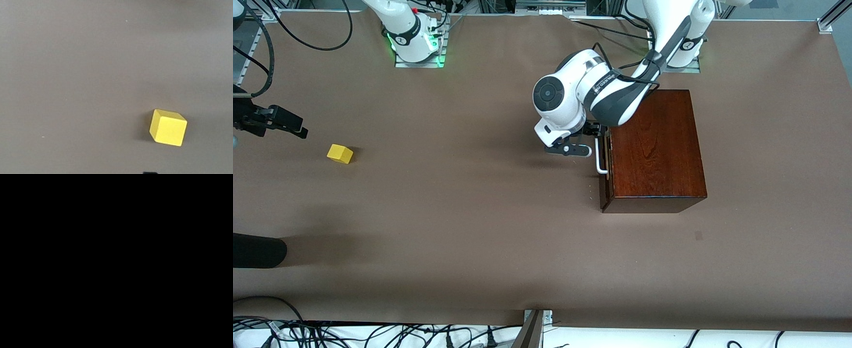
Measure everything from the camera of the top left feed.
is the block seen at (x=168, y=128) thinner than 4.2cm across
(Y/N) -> N
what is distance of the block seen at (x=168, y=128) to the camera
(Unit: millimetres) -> approximately 535mm
